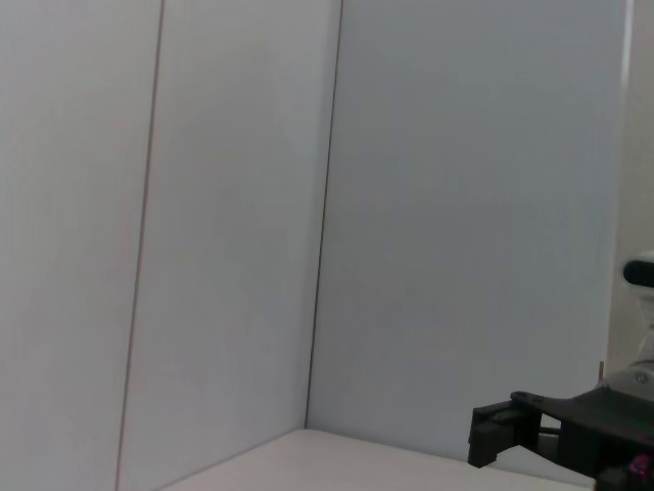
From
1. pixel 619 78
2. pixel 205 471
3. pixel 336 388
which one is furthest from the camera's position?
pixel 336 388

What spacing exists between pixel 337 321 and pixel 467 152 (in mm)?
303

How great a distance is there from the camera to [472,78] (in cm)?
86.1

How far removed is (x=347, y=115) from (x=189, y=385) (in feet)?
1.545

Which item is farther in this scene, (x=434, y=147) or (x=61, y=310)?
(x=434, y=147)

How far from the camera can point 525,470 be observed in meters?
0.801

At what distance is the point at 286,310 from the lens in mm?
849

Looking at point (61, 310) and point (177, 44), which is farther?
point (177, 44)

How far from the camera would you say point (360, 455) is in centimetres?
81.1

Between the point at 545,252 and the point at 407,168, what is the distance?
22.0 cm

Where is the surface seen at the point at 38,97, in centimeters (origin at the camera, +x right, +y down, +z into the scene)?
(-21.0, -11.2, 46.8)

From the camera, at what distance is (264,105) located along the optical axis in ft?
2.484

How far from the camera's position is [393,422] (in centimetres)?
87.3

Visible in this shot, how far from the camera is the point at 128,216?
560mm

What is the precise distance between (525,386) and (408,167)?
1.098 feet

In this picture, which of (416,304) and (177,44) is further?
(416,304)

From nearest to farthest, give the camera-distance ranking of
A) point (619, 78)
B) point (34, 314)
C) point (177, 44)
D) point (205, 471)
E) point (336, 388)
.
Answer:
1. point (34, 314)
2. point (177, 44)
3. point (205, 471)
4. point (619, 78)
5. point (336, 388)

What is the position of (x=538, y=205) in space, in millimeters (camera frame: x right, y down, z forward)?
(284, -56, 818)

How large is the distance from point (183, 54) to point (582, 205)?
520 millimetres

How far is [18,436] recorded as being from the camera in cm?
47.5

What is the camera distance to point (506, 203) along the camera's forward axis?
83.3 cm

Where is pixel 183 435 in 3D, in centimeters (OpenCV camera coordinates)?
(-14.4, 19.7, 66.0)

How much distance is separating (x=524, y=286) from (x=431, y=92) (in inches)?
11.76
